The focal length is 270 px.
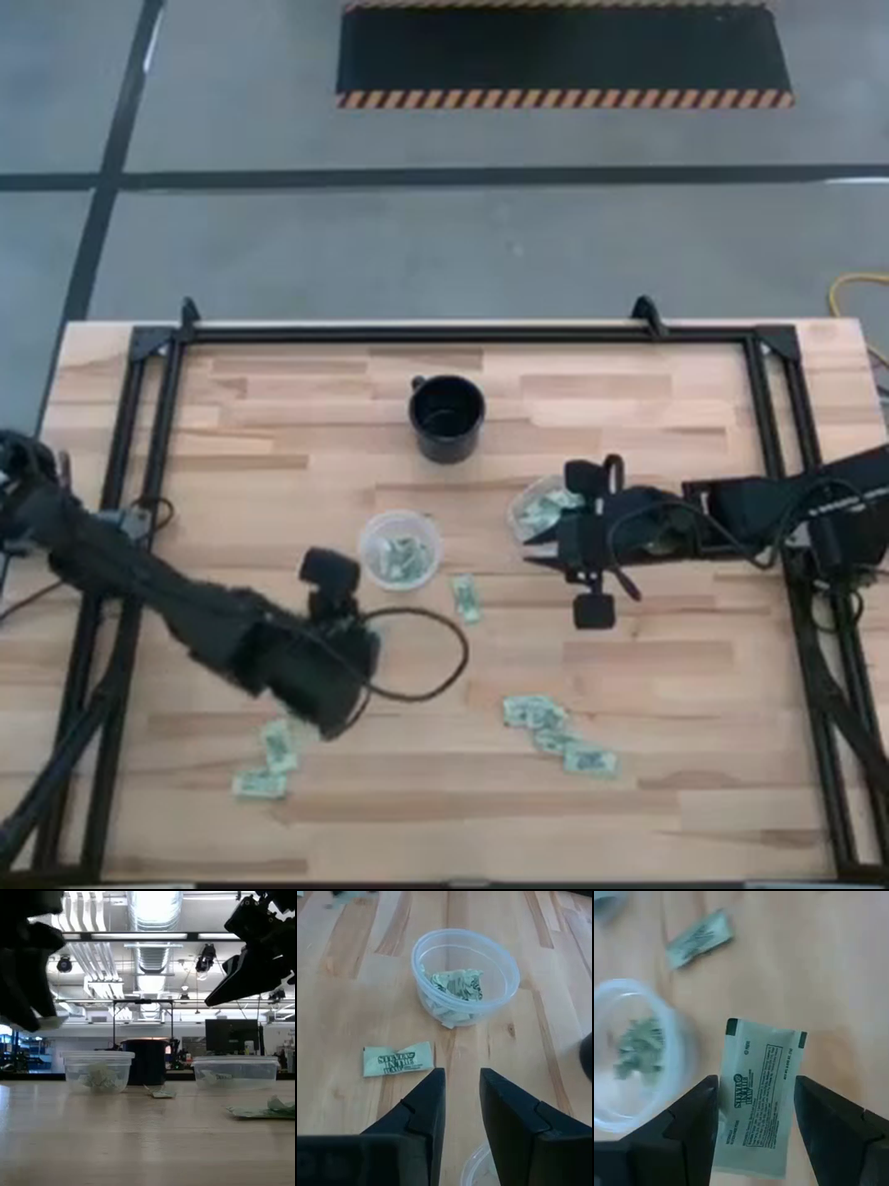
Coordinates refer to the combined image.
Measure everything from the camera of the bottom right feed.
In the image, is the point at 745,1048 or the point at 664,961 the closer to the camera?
the point at 745,1048

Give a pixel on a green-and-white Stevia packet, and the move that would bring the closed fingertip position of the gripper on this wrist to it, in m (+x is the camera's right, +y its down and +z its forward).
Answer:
(760, 1075), offset (0.000, -0.007, -0.013)

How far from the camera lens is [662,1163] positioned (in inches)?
1.78

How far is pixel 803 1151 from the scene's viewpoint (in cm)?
17.5

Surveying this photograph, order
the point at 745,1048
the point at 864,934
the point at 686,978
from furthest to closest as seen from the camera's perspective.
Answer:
1. the point at 686,978
2. the point at 864,934
3. the point at 745,1048

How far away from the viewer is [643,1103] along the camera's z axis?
0.199 meters

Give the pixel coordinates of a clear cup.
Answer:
(628, 1055)

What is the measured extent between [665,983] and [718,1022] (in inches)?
2.62

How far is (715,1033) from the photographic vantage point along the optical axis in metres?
0.209

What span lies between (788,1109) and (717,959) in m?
0.149

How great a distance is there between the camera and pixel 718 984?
21.2 centimetres

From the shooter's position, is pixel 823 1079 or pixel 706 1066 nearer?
pixel 823 1079

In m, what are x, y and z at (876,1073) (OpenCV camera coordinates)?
(0.081, 0.021, 0.161)

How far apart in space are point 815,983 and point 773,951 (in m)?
0.040

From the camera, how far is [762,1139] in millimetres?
99

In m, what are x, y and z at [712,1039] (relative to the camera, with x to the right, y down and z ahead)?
(-0.023, 0.000, 0.210)

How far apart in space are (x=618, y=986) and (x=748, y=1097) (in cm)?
13.7

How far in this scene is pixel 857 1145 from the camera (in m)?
0.062

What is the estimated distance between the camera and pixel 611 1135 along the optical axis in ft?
0.809
